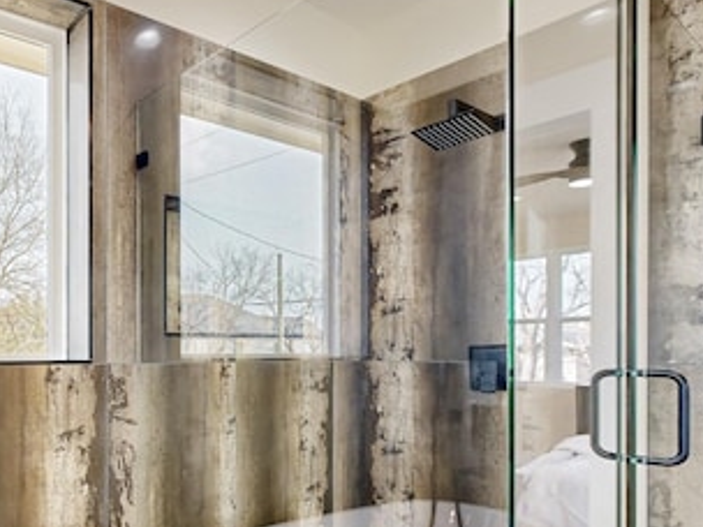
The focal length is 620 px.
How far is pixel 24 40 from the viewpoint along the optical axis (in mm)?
2012

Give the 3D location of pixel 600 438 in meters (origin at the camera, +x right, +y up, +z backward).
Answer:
(0.68, -0.51, -1.93)

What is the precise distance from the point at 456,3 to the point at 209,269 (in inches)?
56.5

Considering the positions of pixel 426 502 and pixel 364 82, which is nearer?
pixel 426 502

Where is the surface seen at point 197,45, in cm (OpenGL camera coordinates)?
(-59, 80, -237)

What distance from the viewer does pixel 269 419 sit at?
2.28 metres

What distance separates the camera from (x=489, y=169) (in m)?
2.28

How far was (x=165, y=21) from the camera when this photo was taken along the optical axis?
2272 millimetres

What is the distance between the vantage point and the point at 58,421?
5.81 ft

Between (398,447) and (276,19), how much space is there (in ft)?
5.64

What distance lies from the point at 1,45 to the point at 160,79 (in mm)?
550

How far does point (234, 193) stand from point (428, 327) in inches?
34.9

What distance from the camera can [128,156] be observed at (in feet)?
6.93

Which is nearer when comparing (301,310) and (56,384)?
(56,384)

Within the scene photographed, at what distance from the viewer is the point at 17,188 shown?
1.90 metres

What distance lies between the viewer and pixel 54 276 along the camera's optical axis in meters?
1.96

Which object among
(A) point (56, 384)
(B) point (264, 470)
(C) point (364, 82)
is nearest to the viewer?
(A) point (56, 384)

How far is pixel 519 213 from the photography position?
70.5 inches

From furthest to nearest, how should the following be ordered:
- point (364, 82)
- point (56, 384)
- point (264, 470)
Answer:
point (364, 82), point (264, 470), point (56, 384)

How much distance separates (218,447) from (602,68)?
1673mm

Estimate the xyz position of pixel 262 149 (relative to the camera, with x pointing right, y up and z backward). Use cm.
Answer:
(-37, 44, -250)

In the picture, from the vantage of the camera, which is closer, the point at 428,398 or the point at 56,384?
the point at 56,384

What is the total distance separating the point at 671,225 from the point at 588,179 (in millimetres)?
314
